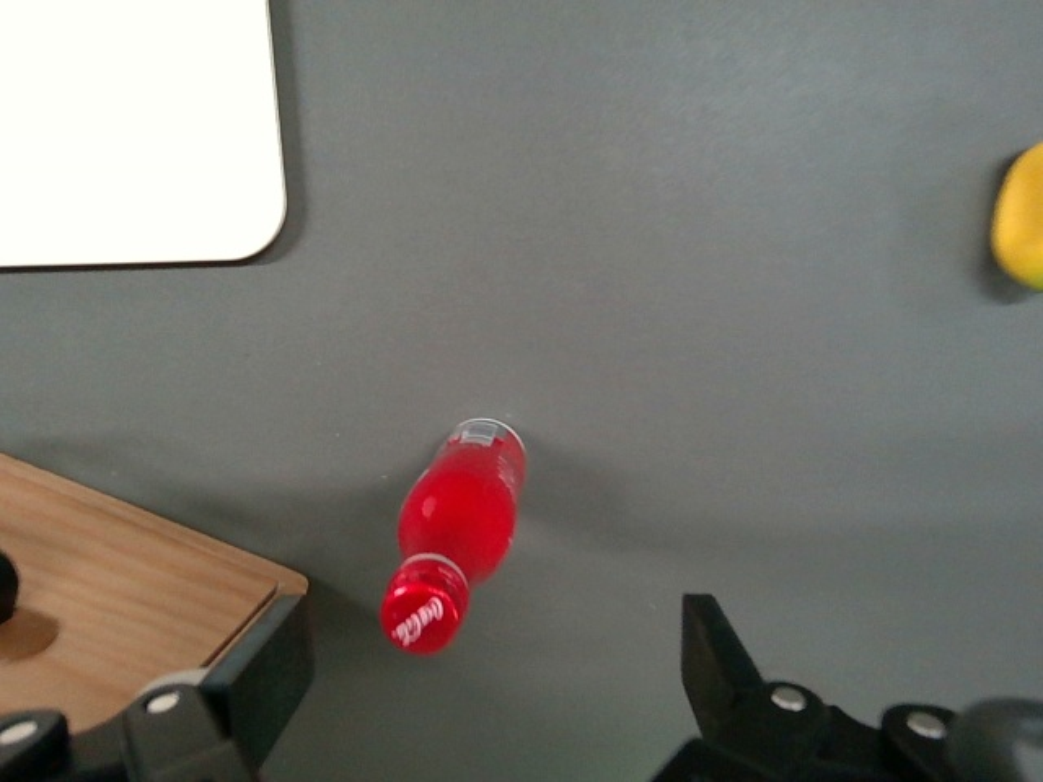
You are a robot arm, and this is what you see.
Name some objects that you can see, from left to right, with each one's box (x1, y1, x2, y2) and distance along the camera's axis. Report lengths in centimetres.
white rectangular board: [0, 0, 285, 267]; 35.6 cm
red plastic bottle: [381, 419, 525, 653]; 25.8 cm

